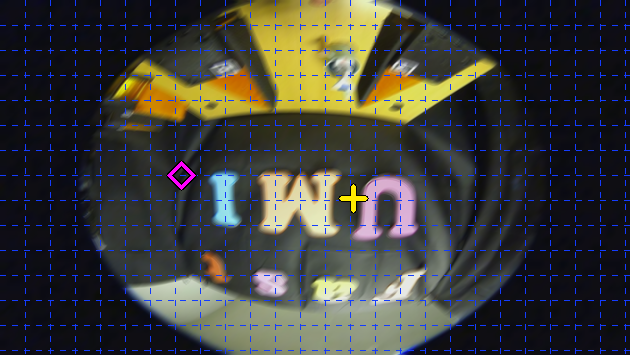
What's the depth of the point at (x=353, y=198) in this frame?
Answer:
about 62.6cm
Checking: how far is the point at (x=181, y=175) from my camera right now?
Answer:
about 66.5cm
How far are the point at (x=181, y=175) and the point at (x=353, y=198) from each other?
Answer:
about 92.8cm
